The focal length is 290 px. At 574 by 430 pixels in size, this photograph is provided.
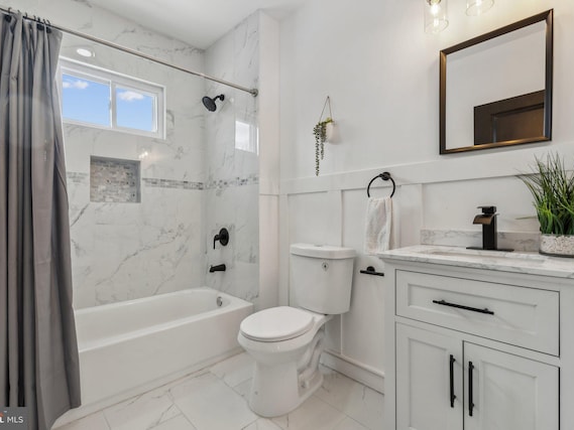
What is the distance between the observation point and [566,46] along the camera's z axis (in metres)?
1.21

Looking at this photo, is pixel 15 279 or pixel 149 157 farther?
pixel 149 157

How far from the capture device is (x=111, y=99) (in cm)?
240

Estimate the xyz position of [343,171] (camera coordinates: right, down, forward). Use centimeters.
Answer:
(38, -29, 196)

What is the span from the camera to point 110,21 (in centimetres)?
231

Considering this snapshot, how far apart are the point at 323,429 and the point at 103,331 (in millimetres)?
1672

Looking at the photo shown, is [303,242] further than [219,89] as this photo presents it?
No

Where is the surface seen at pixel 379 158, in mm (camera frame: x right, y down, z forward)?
(563, -344, 1782)

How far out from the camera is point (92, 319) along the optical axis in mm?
2058

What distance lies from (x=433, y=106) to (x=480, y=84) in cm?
22

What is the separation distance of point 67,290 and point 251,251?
1.26 meters

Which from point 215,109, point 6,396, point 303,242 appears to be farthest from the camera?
point 215,109

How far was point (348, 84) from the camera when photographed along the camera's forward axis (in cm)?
194

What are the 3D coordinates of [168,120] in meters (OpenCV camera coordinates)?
(-1.08, -0.87, 2.65)

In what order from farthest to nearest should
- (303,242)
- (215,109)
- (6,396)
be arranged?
(215,109) → (303,242) → (6,396)

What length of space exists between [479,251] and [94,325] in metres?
2.46

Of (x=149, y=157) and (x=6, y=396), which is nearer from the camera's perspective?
(x=6, y=396)

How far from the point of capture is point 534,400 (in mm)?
902

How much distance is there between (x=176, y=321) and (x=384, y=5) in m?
2.39

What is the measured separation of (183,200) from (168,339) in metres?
1.32

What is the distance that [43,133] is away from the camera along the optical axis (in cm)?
141

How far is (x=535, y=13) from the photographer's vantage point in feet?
4.20

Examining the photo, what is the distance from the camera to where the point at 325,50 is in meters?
2.07
